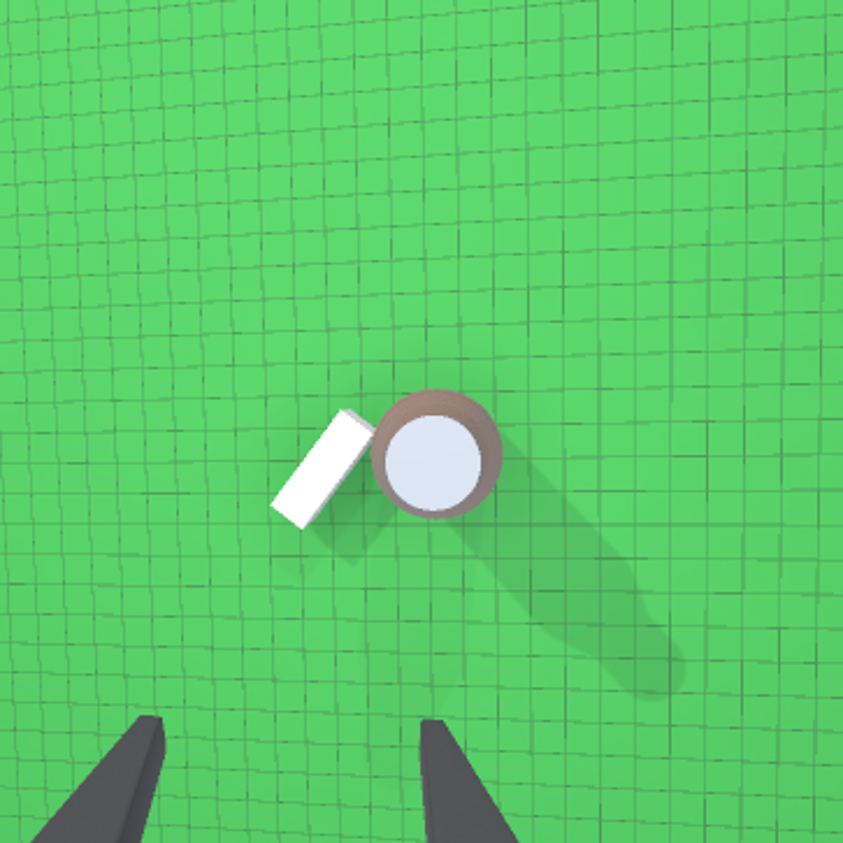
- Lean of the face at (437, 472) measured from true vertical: 90 degrees
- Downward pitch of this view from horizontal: 87 degrees
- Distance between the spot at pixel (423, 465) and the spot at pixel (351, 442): 4 inches
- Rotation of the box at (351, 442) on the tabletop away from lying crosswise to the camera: 53 degrees
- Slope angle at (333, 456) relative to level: 1 degree
